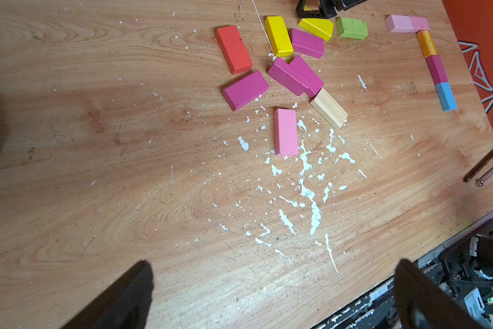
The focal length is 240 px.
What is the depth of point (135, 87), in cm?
28.1
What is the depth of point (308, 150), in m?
0.354
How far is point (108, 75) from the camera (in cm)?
27.2
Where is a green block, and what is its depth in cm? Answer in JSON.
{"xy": [352, 28], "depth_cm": 43.3}
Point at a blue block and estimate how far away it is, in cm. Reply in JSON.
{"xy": [442, 87], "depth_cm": 50.9}
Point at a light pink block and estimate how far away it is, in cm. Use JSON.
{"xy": [284, 116], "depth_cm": 33.7}
